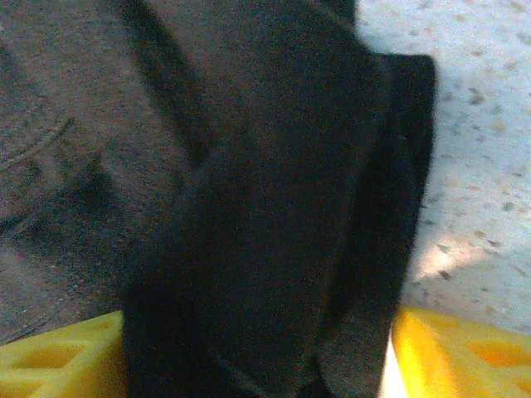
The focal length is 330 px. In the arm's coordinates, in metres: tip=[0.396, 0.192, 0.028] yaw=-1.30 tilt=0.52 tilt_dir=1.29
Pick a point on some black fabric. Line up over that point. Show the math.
Black fabric: pixel (290, 235)
Where the gripper would land: (279, 313)
Gap right in the picture ~ 0.002 m
Gap up in the picture ~ 0.023 m
Picture right, in the arm's axes = (cos(yaw), sin(yaw)) = (cos(-1.30), sin(-1.30)) = (0.267, -0.964)
Picture up, in the arm's axes = (-sin(yaw), cos(yaw)) = (0.964, 0.267)
Move = gap right * picture right + gap up * picture up = 0.002 * (0.267, -0.964) + 0.023 * (0.964, 0.267) = (0.023, 0.004) m
New position = tip + move = (0.396, 0.192) + (0.023, 0.004) = (0.419, 0.196) m
Length of the move = sqrt(0.023**2 + 0.004**2) = 0.023 m
Lined up before moving (within 0.02 m)? 0.023 >= 0.02, so no
